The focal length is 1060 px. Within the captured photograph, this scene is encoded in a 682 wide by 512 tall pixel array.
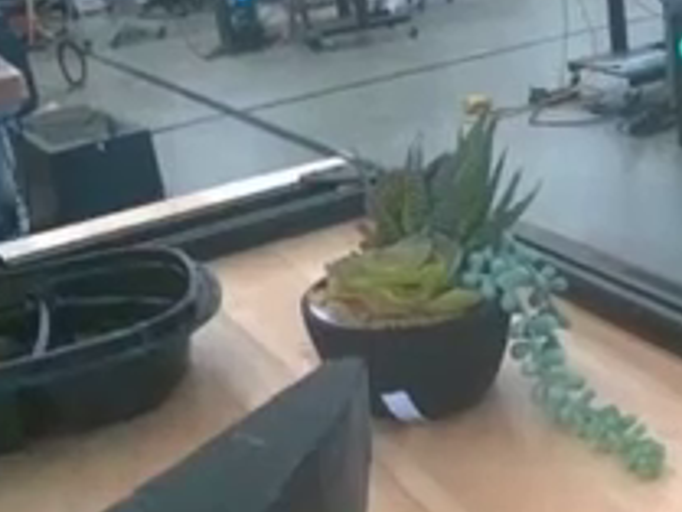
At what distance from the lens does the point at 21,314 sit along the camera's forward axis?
2.145ft

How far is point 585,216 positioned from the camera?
2930mm

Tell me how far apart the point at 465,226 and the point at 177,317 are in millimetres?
154

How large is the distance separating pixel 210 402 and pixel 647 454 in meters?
0.238

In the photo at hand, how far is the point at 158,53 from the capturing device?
15.578 ft

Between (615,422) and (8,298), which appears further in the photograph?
(8,298)

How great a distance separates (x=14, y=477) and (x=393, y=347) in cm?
19.5

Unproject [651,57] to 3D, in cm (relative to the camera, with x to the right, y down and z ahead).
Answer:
(104.9, -67.5, 348.5)

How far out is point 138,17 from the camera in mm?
4593

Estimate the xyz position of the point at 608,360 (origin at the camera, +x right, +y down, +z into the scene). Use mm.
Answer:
(138, 54, 533)

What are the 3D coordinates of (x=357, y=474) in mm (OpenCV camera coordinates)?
(2, 20, 99)

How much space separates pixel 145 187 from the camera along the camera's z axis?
8.545ft

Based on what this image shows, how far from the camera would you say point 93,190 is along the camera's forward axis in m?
2.507

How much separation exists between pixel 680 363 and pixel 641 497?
0.120 meters

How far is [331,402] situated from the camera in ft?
0.307

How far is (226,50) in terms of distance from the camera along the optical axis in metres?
4.846

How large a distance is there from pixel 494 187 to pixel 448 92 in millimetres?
3241

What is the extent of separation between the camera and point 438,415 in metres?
0.503

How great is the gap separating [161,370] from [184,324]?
0.087 feet
